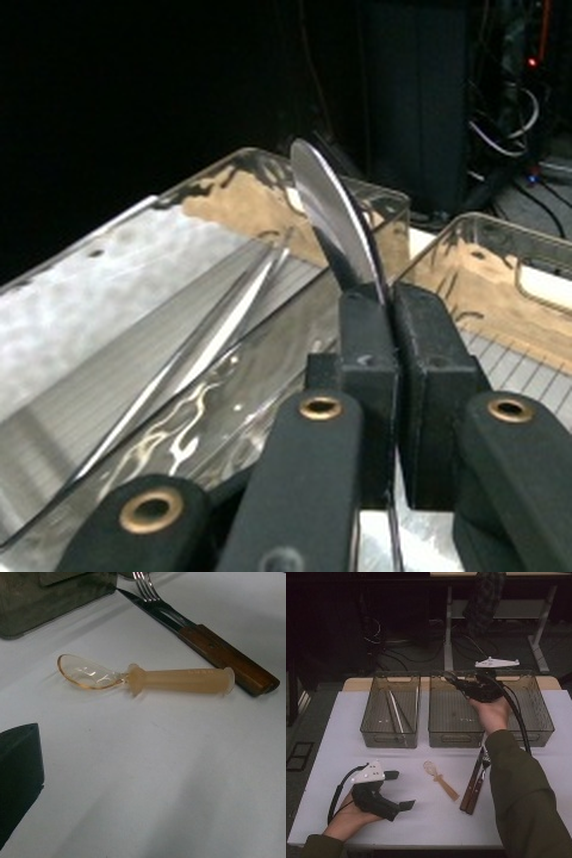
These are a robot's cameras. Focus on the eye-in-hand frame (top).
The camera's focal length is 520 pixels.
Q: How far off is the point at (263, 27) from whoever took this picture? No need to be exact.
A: That's 113 centimeters.
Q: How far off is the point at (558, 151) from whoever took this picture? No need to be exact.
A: That's 162 centimeters.
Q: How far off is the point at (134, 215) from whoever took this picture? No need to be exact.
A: That's 35 centimeters.
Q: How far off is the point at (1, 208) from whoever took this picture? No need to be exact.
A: That's 57 centimeters.
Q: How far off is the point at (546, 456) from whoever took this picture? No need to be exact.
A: That's 6 centimeters.
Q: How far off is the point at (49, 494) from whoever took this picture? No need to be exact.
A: That's 29 centimeters.
